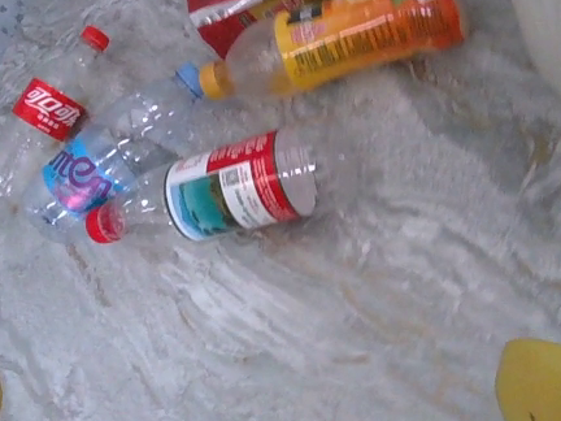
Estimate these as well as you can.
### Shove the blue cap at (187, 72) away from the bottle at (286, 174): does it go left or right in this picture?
Left.

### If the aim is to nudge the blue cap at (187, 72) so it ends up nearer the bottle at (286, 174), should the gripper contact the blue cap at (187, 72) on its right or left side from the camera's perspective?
Left.

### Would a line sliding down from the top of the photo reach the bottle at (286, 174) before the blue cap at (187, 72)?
No.

